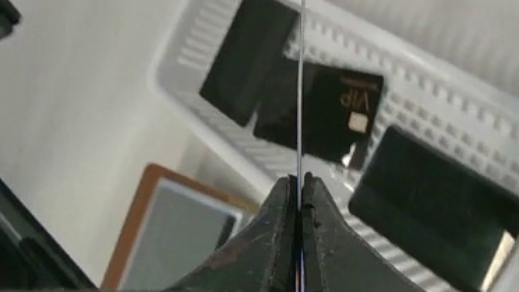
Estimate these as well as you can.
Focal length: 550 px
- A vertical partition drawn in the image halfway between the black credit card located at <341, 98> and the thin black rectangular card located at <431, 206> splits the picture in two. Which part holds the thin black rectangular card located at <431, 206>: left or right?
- Right
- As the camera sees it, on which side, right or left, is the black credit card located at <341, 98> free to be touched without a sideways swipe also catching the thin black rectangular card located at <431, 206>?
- Left
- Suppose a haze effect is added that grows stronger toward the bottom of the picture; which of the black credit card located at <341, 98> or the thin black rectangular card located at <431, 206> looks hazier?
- The thin black rectangular card
